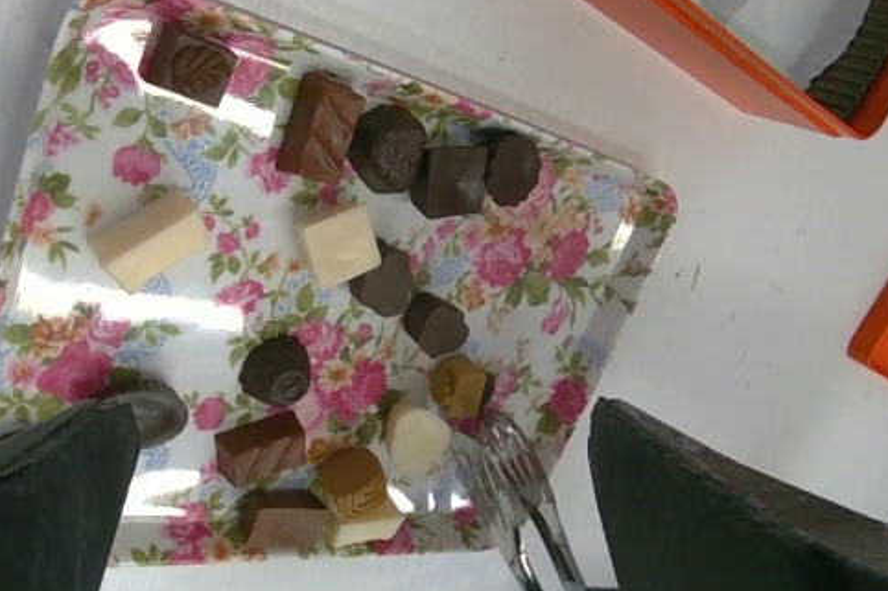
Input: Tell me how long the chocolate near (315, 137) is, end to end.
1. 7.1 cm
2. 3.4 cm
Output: 2. 3.4 cm
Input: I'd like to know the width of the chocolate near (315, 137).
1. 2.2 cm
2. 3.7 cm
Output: 1. 2.2 cm
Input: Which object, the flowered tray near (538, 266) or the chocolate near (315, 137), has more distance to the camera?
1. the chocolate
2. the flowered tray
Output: 2. the flowered tray
